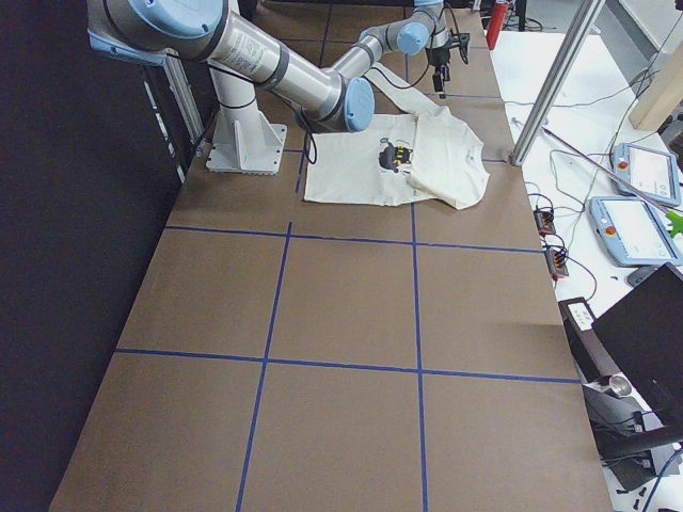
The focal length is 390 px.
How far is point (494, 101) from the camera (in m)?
1.652
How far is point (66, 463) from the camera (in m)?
0.899
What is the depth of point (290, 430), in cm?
92.6
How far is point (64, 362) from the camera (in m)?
0.918
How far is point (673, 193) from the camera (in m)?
1.460
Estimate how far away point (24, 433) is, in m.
0.808
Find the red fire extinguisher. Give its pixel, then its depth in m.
(497, 17), 1.967 m
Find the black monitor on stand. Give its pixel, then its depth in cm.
(629, 357), 92.7 cm
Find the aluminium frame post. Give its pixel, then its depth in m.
(585, 17), 1.015 m
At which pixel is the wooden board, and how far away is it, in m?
(662, 96), 1.592 m
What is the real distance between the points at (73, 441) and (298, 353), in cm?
55.7
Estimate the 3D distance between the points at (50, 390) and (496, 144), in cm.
156.3
